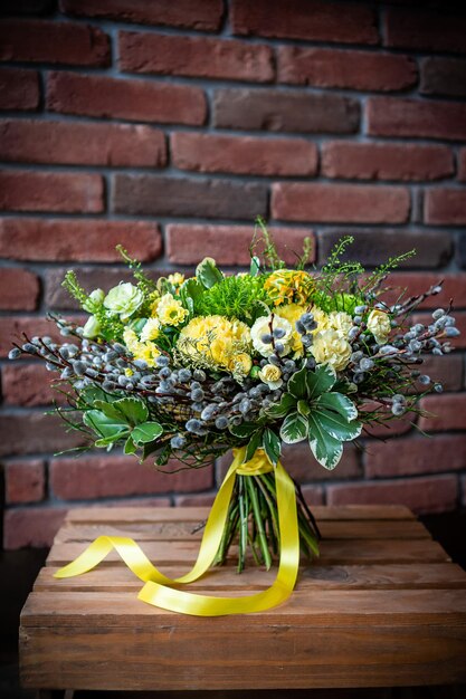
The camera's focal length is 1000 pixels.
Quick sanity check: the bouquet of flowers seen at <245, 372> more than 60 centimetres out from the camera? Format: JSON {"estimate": true}
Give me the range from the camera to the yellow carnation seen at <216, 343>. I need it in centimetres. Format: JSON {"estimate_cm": 92.6}
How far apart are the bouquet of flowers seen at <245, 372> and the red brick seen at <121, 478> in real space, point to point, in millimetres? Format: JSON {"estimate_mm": 391}
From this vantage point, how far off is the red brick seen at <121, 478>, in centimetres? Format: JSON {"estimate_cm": 126.8}
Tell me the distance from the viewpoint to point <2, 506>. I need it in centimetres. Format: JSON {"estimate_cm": 123.5}
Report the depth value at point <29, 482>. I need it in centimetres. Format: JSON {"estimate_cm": 123.8}
